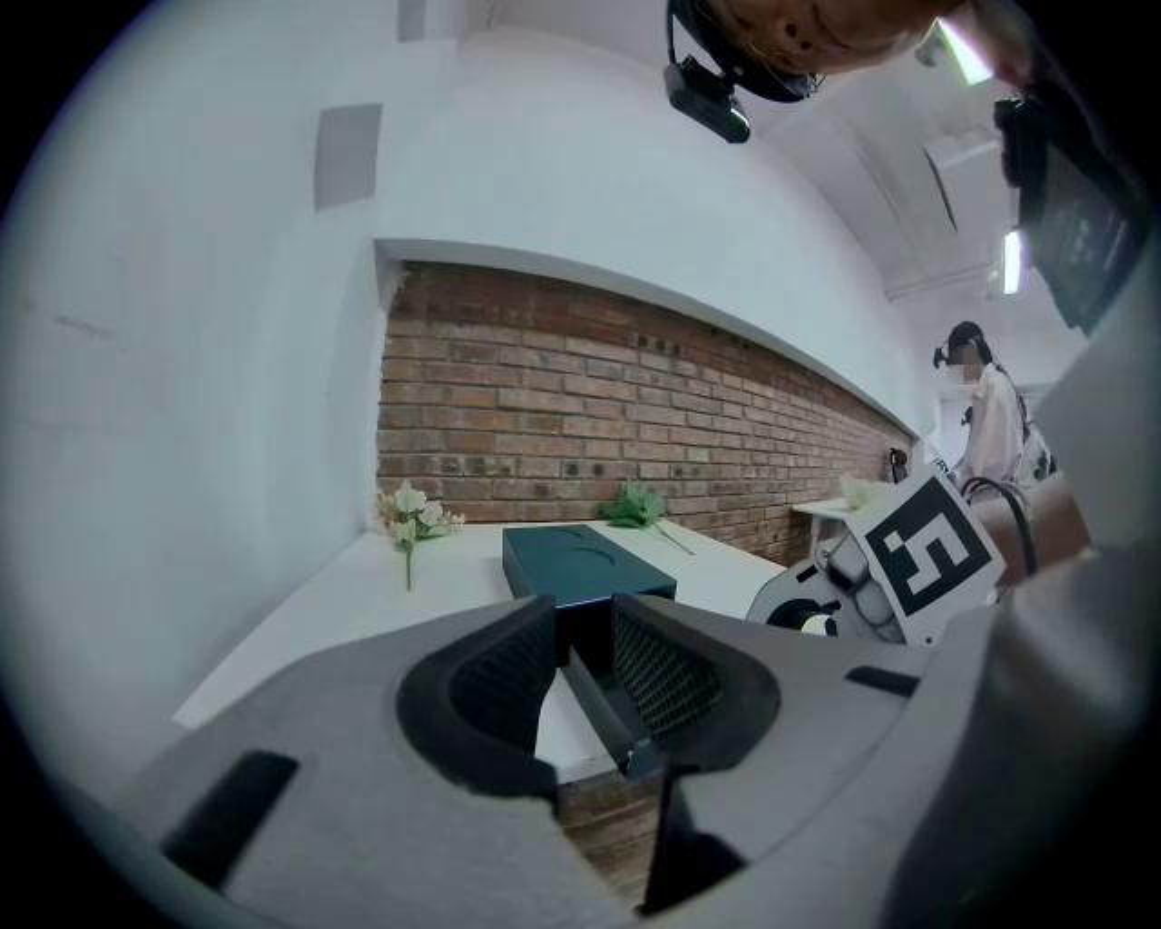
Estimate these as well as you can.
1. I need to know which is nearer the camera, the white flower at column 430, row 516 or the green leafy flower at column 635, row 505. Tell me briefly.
The closer one is the white flower.
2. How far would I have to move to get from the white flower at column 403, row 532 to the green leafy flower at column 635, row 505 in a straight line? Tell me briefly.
About 21.6 inches apart.
